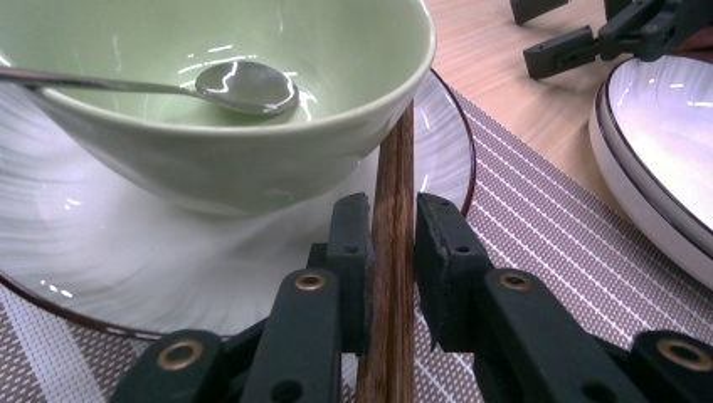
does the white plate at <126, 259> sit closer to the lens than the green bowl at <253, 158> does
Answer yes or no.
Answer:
no
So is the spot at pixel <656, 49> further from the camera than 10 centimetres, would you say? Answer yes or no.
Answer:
yes
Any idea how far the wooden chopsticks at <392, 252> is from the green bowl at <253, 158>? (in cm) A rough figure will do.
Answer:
4 centimetres
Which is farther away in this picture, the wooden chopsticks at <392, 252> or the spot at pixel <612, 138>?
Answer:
the spot at pixel <612, 138>
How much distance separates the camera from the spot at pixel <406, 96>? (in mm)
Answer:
96 millimetres
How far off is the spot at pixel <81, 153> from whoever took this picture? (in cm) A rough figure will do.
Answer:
14 centimetres
